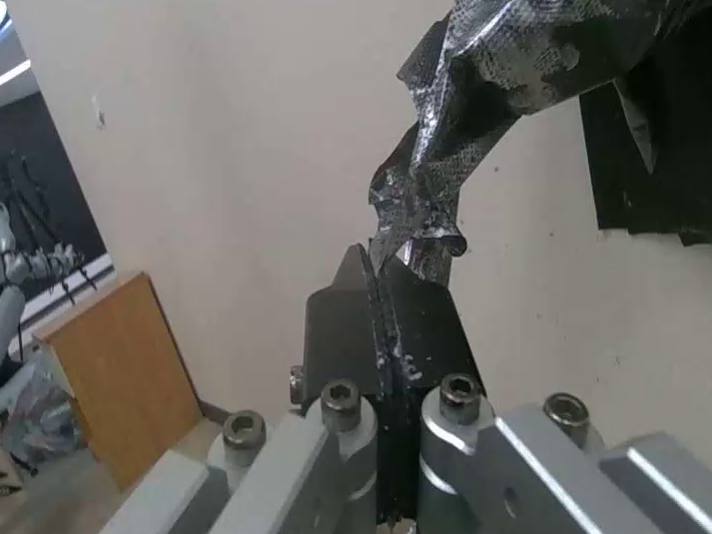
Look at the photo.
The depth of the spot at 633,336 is 48.5 centimeters.
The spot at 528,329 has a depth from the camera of 56.7 centimeters.
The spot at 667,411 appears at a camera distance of 48.6 centimeters.
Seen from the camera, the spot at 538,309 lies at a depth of 54.9 centimeters.
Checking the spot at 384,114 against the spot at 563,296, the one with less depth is the spot at 563,296.
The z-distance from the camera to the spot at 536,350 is 56.8 centimeters.
